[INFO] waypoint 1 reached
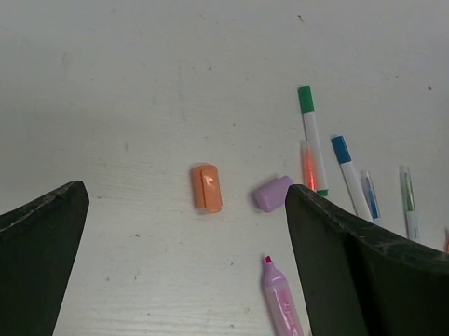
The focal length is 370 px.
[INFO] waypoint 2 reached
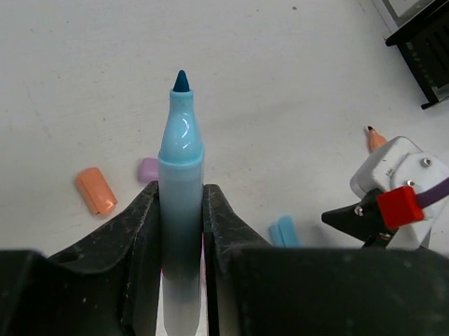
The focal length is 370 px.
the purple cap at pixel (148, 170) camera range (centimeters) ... 33.9
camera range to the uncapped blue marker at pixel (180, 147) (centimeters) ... 11.0
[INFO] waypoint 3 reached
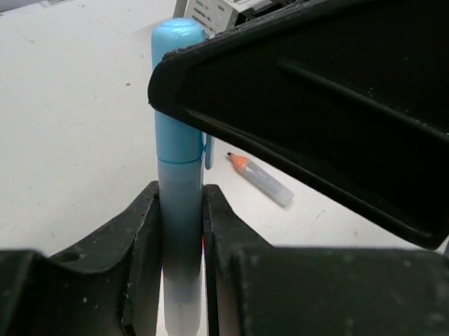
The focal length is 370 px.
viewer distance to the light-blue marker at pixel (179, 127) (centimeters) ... 10.3
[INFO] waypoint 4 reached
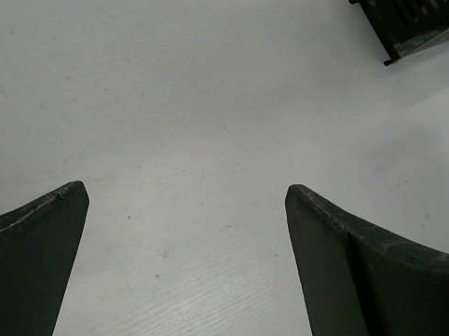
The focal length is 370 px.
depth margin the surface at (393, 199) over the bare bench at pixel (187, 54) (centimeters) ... 6.9
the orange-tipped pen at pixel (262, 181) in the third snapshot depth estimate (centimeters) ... 48.5
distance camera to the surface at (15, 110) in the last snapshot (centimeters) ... 29.4
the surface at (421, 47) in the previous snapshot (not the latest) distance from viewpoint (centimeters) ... 8.0
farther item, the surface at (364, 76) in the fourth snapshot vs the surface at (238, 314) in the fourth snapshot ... surface at (364, 76) in the fourth snapshot
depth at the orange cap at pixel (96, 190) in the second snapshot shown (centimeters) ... 31.8
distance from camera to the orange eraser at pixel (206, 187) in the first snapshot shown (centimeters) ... 34.0
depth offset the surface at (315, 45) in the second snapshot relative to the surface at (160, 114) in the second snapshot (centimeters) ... 9.6
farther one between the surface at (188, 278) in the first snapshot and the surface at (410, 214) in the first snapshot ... surface at (410, 214) in the first snapshot
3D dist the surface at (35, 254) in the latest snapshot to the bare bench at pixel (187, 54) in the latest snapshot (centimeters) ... 31.1
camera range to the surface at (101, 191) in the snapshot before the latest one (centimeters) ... 41.5
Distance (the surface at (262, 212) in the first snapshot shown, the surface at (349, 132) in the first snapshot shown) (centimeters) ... 14.7
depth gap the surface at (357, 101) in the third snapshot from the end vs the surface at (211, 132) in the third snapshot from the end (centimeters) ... 7.8
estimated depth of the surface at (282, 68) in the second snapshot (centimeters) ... 44.3
